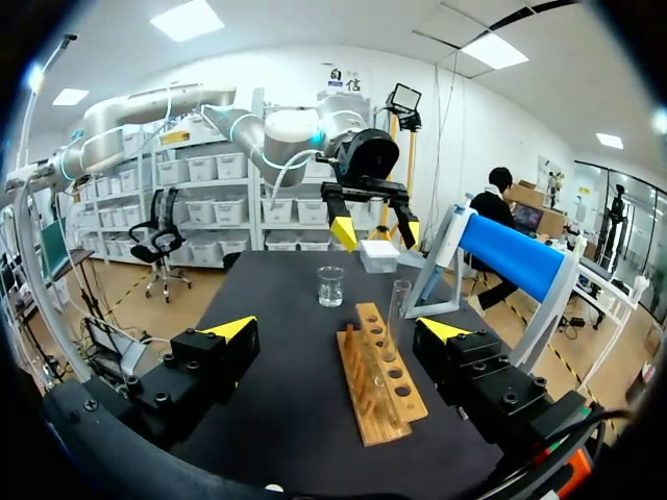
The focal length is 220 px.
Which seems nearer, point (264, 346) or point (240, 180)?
point (264, 346)

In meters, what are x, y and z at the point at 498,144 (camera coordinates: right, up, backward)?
(2.410, 1.481, -2.395)

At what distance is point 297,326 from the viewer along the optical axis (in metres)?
0.447

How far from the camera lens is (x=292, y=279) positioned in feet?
2.071

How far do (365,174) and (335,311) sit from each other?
1.077 feet

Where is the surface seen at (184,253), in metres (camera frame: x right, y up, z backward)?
(-1.622, -0.113, -1.927)

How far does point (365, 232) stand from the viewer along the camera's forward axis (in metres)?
2.385

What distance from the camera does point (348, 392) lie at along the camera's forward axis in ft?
0.968

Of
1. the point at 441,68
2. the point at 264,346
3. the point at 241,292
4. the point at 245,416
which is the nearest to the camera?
the point at 245,416

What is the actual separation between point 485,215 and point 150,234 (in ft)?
10.133

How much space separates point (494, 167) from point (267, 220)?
315.4 centimetres

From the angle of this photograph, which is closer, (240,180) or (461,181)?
(240,180)

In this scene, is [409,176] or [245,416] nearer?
[245,416]

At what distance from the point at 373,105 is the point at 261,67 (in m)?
1.395

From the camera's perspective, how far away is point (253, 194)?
1.839 metres

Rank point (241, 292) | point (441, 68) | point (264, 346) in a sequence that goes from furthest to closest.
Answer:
1. point (441, 68)
2. point (241, 292)
3. point (264, 346)

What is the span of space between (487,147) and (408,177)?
165.6cm

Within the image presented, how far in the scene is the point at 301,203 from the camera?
6.147 ft

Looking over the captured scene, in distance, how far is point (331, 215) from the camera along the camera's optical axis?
268mm

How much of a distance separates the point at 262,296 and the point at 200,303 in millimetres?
1460

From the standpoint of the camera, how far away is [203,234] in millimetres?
2125

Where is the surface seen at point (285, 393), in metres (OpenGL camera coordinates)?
(-0.084, -0.240, -0.284)

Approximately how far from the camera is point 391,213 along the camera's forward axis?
2.484m
